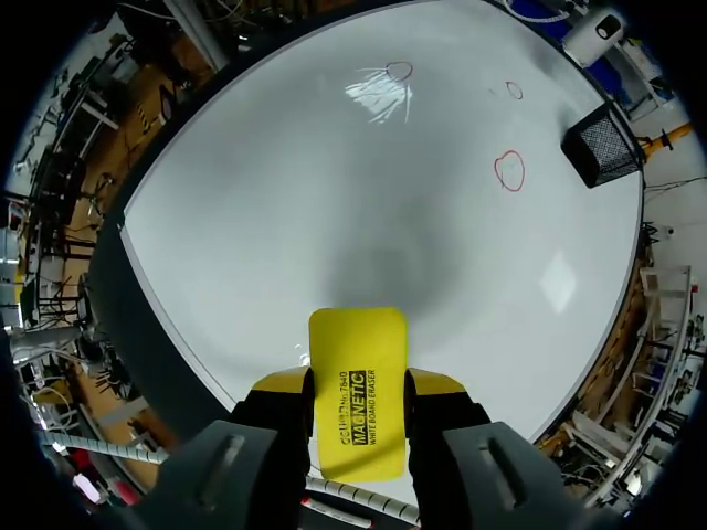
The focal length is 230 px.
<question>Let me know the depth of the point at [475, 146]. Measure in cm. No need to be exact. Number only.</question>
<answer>18</answer>
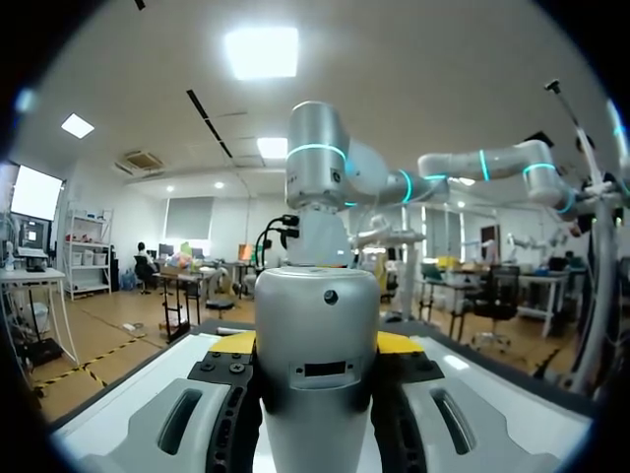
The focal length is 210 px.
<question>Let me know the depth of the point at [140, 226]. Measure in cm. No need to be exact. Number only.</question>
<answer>359</answer>
